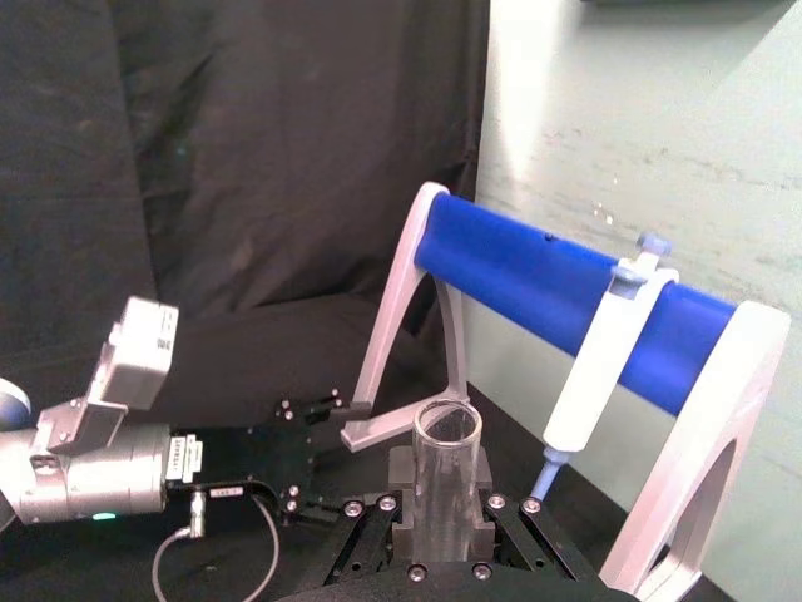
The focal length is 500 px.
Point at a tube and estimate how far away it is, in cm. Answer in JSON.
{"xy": [441, 475], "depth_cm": 13.1}
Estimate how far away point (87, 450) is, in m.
0.279
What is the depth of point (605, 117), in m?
0.733
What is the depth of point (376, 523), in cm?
12.7
